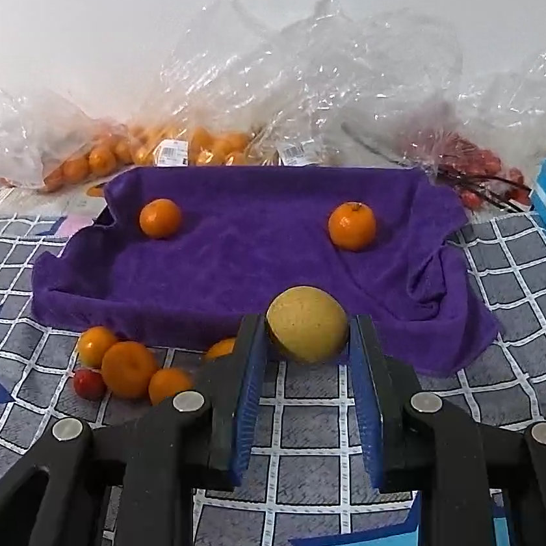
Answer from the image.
Q: How wide is the yellow-green fruit at (305, 317) where the fingers would close on it, in centimeters?
A: 2.5 centimetres
Q: How far back from the lens is the yellow-green fruit at (305, 317), in centimeters?
A: 11.5 centimetres
Q: need distance the purple towel at (254, 238) to the yellow-green fruit at (305, 317)
Answer in centimeters.
A: 27.0 centimetres
